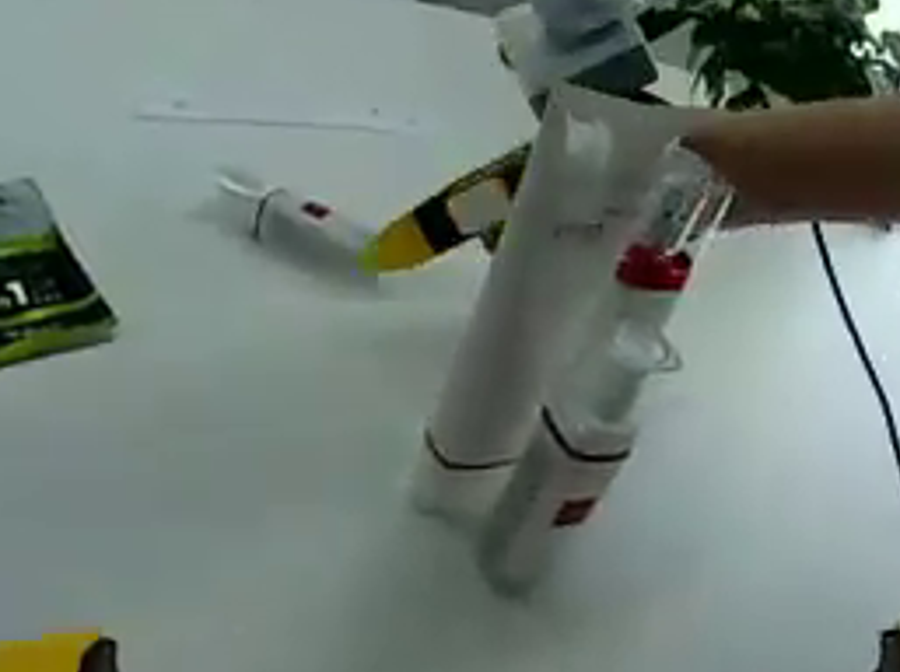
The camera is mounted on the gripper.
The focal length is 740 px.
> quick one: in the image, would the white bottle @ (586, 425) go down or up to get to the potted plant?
Up
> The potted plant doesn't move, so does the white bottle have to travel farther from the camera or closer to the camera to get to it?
Farther
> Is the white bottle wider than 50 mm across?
No
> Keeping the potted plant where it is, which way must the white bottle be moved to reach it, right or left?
Right
